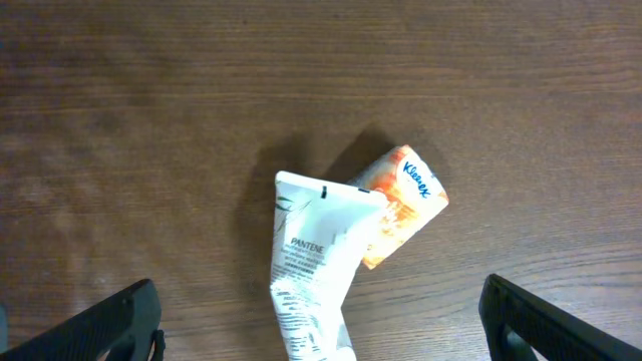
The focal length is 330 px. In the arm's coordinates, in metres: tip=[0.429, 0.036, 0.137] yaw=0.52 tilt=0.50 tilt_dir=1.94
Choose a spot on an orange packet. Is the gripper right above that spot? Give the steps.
Orange packet: pixel (397, 175)
Going straight down, the gripper lands at: (306, 243)
Gap right in the picture ≈ 0.061 m
Gap up in the picture ≈ 0.042 m
Picture right, in the arm's axes = (cos(yaw), sin(yaw)) = (cos(0.52), sin(0.52)) = (0.868, 0.497)
Picture up, in the arm's axes = (-sin(yaw), cos(yaw)) = (-0.497, 0.868)
Move = gap right · picture right + gap up · picture up = 0.061 · (0.868, 0.497) + 0.042 · (-0.497, 0.868) = (0.032, 0.067) m
Target = tip + move = (0.429, 0.036) + (0.032, 0.067) = (0.461, 0.103) m
Length of the move = √(0.032² + 0.067²) = 0.074 m
Lined up (within 0.02 m)? 0.074 ≥ 0.02, so no
